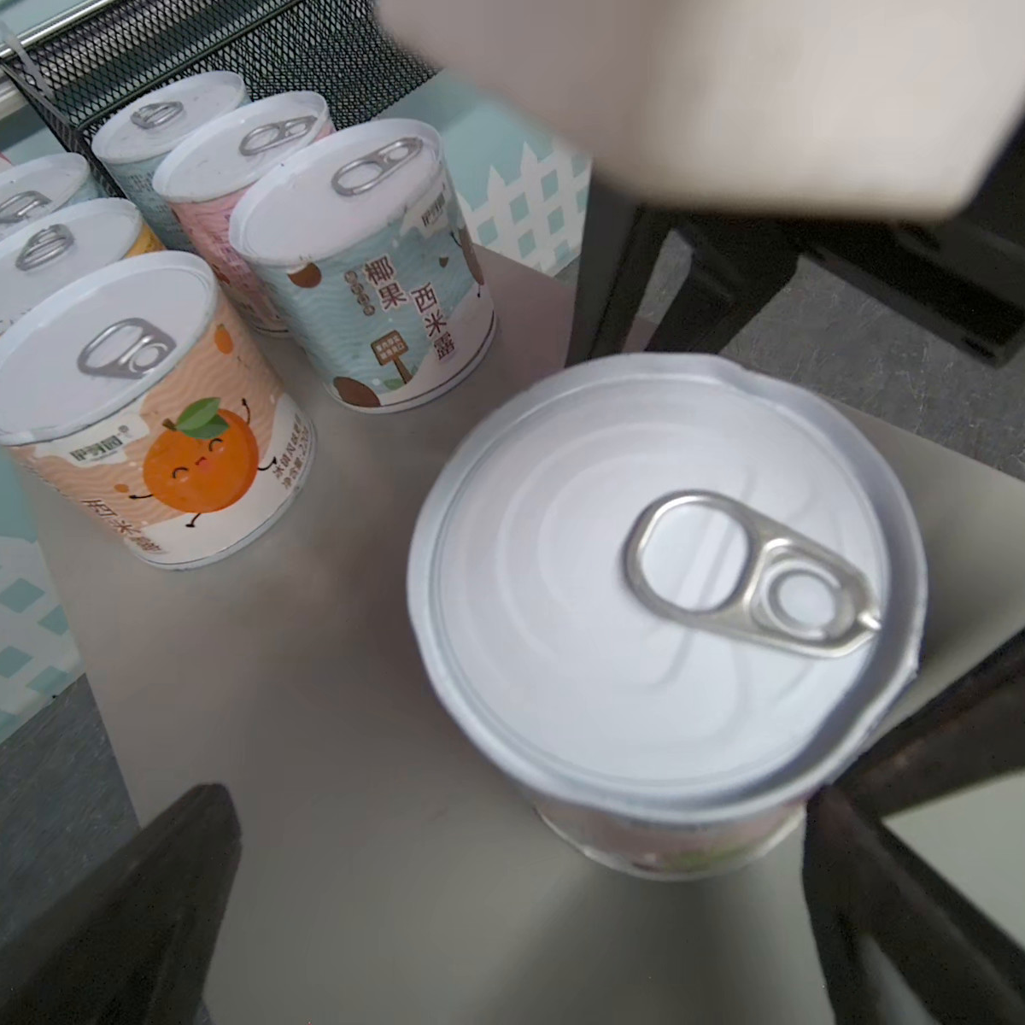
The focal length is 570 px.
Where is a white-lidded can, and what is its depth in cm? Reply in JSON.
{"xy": [665, 571], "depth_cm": 8.5}
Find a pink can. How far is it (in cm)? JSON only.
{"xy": [232, 151], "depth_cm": 23.1}
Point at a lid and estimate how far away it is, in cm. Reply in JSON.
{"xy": [90, 350], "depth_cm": 16.4}
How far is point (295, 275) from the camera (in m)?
0.172
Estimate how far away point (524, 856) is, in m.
0.122
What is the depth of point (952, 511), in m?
0.144
